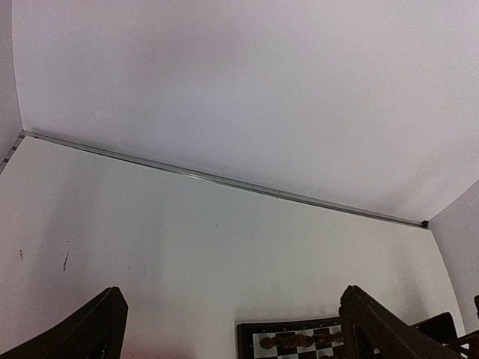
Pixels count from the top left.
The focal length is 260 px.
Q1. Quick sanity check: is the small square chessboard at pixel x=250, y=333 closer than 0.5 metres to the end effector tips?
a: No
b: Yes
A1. b

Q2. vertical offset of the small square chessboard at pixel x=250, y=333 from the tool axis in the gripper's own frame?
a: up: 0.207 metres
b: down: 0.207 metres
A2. b

